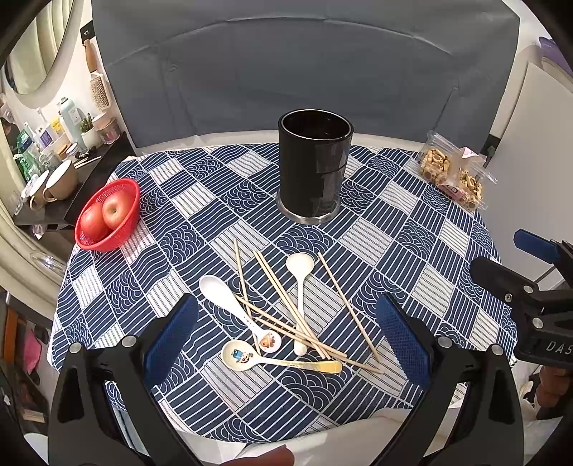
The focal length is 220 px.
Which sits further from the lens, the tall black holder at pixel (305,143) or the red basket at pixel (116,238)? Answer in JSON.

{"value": "red basket"}

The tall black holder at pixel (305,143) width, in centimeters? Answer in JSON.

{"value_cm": 10}

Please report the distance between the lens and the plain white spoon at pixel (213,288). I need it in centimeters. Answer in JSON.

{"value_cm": 29}

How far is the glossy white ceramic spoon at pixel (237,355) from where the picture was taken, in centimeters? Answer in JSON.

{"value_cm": 25}

